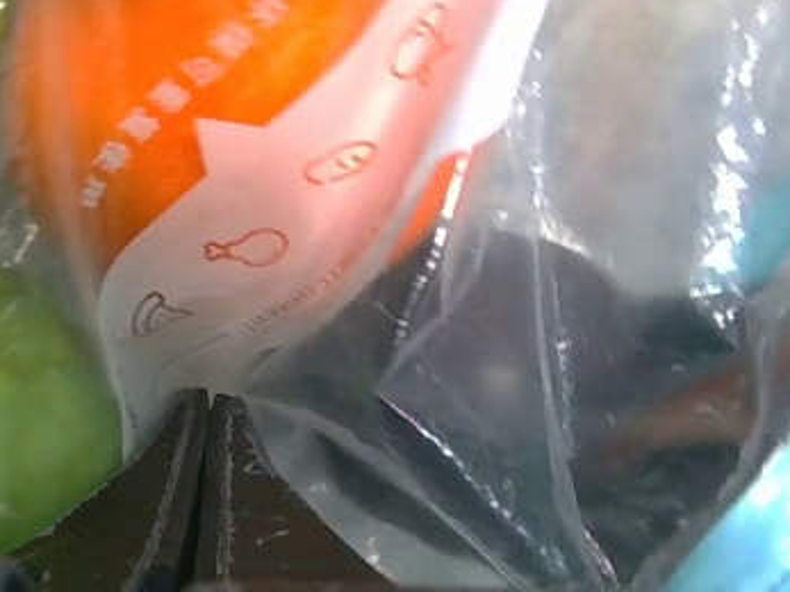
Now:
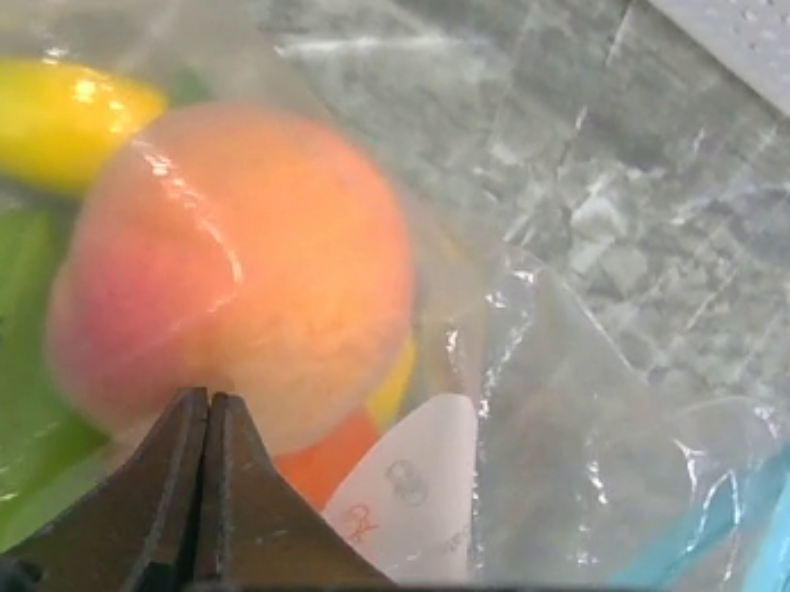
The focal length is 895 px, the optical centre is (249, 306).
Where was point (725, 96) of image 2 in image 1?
out of view
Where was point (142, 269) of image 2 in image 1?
out of view
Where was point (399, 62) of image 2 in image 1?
out of view
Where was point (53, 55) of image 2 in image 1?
out of view
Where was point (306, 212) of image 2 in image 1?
out of view
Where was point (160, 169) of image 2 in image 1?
out of view
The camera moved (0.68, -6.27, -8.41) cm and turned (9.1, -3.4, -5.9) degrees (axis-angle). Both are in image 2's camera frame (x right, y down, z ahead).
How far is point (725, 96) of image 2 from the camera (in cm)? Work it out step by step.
Match in image 1: out of view, so can't triangulate
Depth ≈ 32.9 cm
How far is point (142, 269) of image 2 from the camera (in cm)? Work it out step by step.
Match in image 1: out of view, so can't triangulate
Depth ≈ 15.9 cm
